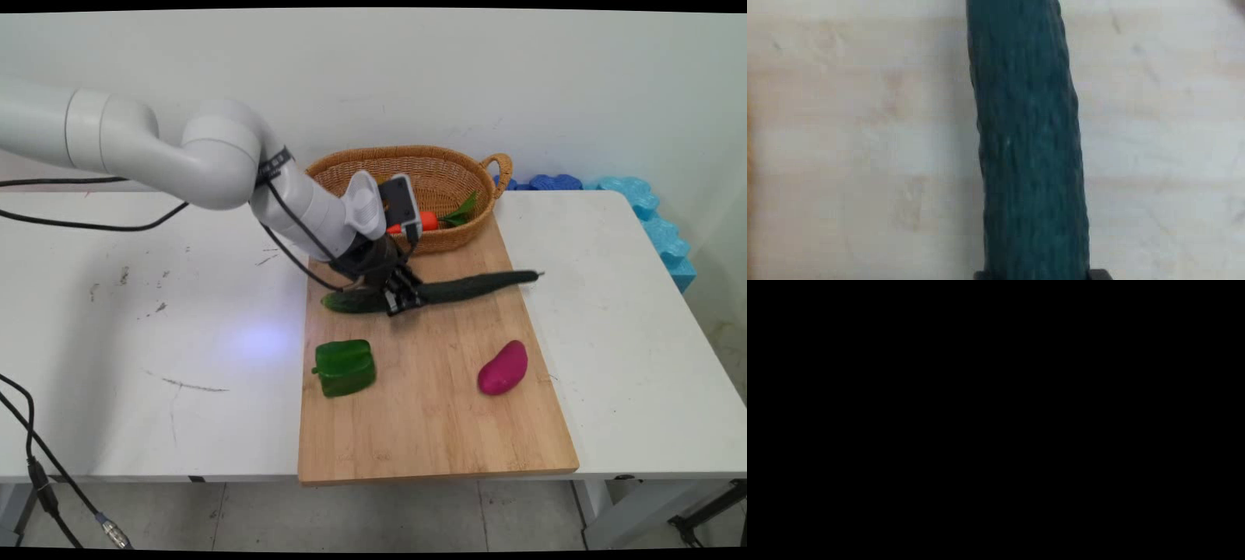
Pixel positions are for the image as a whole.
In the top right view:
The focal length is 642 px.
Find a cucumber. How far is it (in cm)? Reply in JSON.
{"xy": [1029, 171], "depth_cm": 19.1}
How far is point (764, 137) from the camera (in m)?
0.279
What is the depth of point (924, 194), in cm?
26.1
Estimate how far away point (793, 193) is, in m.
0.270
